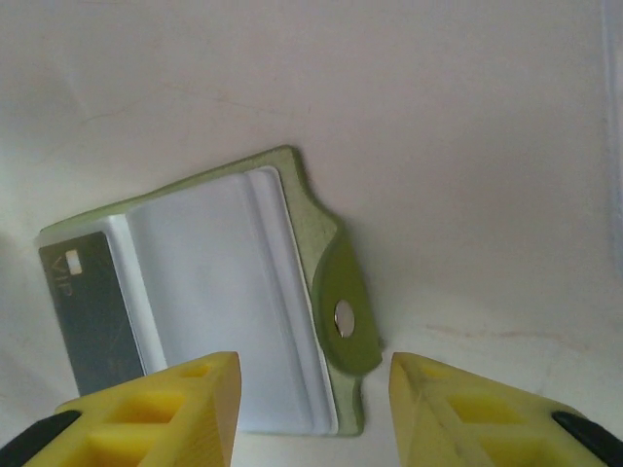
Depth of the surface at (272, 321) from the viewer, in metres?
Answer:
0.143 m.
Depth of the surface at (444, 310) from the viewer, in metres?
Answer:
0.119 m.
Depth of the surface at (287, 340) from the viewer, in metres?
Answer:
0.142 m.
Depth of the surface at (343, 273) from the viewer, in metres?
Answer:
0.125 m.
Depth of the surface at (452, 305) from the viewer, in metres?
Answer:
0.118 m.
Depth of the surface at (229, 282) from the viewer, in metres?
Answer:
0.147 m.
